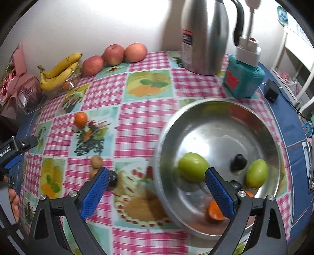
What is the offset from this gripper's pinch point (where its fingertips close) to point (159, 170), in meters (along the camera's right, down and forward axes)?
(0.003, 0.012, 0.029)

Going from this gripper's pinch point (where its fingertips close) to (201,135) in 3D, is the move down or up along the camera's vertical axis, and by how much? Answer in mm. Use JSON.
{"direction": "up", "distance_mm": 36}

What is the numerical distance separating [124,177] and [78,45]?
0.50m

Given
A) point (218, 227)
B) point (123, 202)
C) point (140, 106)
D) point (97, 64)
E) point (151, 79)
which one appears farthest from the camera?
point (97, 64)

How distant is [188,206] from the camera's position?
15.4cm

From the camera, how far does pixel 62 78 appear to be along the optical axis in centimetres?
28.8

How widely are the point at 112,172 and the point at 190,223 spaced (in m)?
0.14

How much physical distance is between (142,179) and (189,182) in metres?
0.07

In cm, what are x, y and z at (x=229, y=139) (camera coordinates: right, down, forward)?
(13.6, 0.8, 19.6)

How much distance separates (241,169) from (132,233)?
205 millimetres

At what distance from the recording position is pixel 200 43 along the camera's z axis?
8.22 inches

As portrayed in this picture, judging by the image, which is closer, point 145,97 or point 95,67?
point 145,97

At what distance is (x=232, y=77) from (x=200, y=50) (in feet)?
0.33

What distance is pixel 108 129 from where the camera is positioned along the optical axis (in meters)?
0.23

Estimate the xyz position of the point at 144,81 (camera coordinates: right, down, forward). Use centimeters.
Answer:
(-3.0, -13.7, 28.5)

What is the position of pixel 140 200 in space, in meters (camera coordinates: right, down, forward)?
(-0.025, 0.103, 0.170)

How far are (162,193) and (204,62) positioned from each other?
30.6cm

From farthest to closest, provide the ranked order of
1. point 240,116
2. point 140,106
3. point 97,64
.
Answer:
point 97,64, point 140,106, point 240,116

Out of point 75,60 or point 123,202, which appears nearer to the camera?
point 123,202

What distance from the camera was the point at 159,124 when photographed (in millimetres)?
225

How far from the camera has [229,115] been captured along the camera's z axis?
203 mm

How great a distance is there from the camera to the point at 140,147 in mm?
210

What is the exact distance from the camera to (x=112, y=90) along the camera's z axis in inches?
11.24

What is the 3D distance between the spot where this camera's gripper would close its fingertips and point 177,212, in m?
0.07

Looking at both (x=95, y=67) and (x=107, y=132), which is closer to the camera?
(x=107, y=132)

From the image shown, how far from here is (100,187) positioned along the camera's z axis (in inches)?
3.52

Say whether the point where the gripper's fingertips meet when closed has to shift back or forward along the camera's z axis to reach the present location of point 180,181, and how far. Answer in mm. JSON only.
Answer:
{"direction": "forward", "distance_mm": 46}
